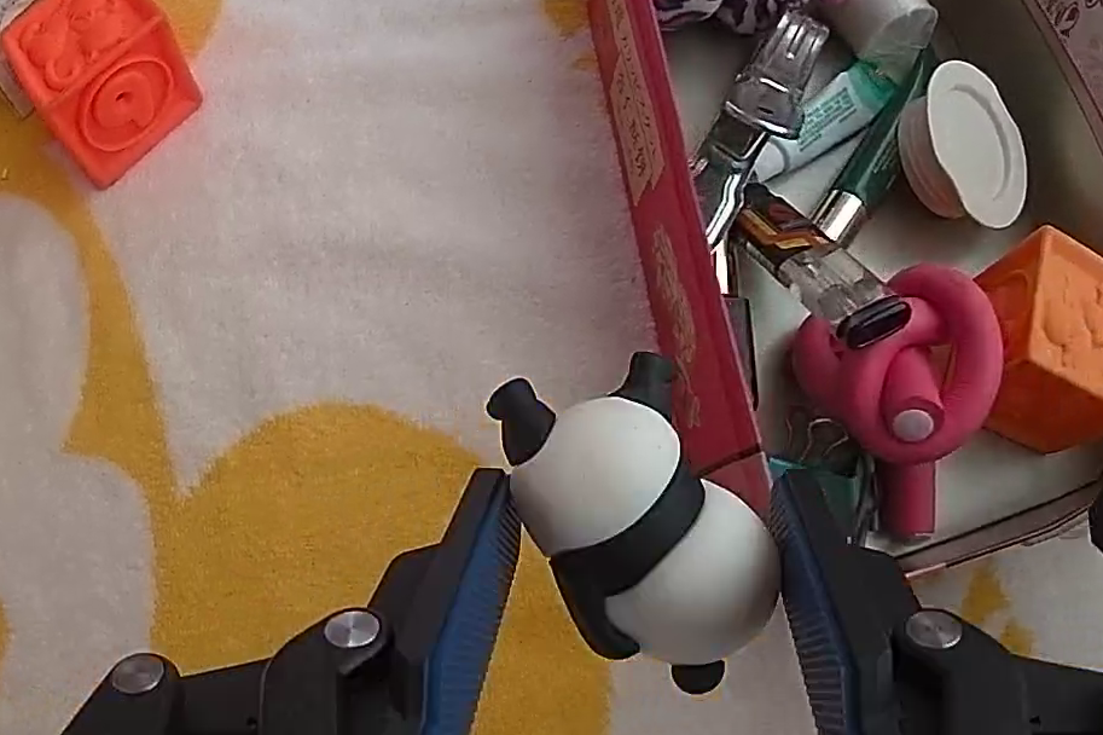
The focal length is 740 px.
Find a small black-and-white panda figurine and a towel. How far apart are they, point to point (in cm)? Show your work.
Small black-and-white panda figurine: pixel (663, 565), depth ≈ 9.9 cm
Towel: pixel (99, 374), depth ≈ 19.3 cm
Offset across the image ≈ 18.0 cm
Depth offset = 19.3 - 9.9 = 9.4 cm
Distance = √(offset across the image² + depth offset²) = √(18.0² + 9.4²) = 20.3 cm
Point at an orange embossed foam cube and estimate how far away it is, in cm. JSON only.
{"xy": [99, 63], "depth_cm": 17.8}
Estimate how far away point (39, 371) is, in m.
0.19
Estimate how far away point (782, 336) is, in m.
0.25
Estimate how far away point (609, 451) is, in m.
0.10
